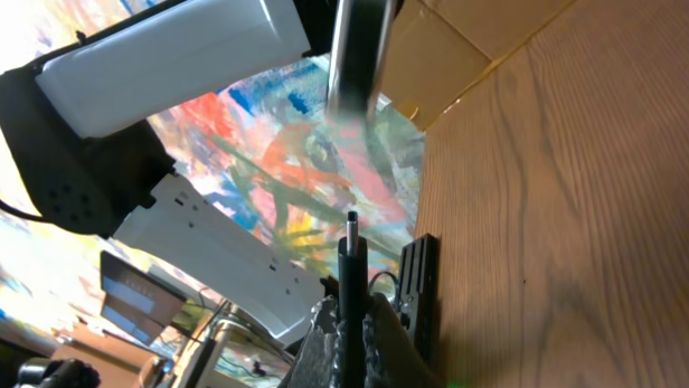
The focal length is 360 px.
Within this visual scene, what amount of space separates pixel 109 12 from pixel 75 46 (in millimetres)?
762

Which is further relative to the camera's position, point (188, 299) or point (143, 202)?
point (188, 299)

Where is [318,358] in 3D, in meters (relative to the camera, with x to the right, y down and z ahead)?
(-0.005, 0.030, 0.066)

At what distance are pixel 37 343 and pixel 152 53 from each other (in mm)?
4684

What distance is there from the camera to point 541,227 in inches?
15.79

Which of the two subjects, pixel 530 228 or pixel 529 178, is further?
pixel 529 178

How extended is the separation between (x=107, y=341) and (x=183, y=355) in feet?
3.94

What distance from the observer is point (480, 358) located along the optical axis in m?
0.37

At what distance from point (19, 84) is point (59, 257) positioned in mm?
2345

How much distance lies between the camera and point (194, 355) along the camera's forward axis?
1443 millimetres

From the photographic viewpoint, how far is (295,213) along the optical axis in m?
1.23

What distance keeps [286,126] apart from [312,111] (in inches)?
3.83

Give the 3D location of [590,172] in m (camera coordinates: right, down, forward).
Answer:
(0.262, -0.023, 0.385)

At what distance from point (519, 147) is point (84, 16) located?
1.00 metres

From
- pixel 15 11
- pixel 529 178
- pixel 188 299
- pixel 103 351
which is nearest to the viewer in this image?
pixel 529 178

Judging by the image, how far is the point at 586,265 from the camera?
1.088 ft

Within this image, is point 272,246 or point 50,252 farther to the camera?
point 50,252

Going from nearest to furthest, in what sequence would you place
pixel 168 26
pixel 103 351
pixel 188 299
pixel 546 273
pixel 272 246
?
1. pixel 168 26
2. pixel 546 273
3. pixel 272 246
4. pixel 188 299
5. pixel 103 351

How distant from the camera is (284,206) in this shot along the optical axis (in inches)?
48.21

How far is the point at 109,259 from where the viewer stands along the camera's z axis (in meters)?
1.61

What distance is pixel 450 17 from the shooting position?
0.67m

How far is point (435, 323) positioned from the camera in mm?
460

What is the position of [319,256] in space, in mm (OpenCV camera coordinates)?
(-95, 237, 1381)
